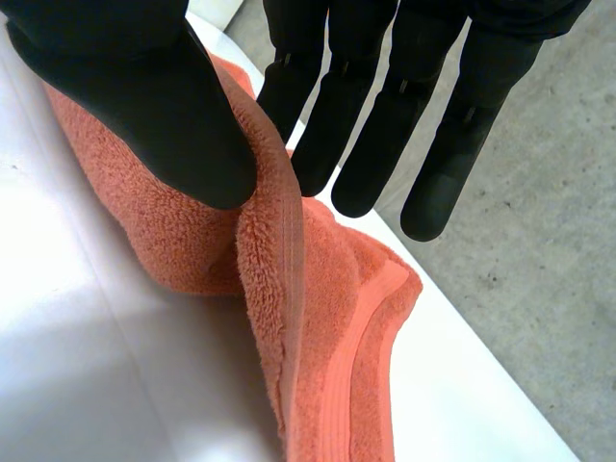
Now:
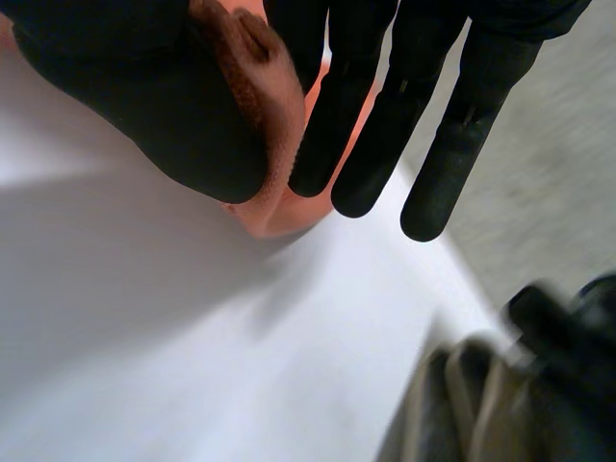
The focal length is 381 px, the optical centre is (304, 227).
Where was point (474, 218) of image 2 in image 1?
[573, 417]
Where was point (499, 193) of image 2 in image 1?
[594, 393]
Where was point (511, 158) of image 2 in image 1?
[597, 359]
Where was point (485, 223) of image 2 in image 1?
[588, 424]
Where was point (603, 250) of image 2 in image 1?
out of view
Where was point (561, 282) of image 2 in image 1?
out of view
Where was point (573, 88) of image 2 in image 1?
out of view
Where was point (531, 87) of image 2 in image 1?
[599, 297]
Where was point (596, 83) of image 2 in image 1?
out of view
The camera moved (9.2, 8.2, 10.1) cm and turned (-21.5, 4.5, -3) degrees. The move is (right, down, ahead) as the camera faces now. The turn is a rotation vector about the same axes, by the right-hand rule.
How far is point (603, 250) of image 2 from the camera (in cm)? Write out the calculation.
Same point in image 1: out of view, so can't triangulate
Estimated depth ≈ 45.9 cm
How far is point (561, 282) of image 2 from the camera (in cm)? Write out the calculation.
Same point in image 1: out of view, so can't triangulate
Estimated depth ≈ 49.0 cm
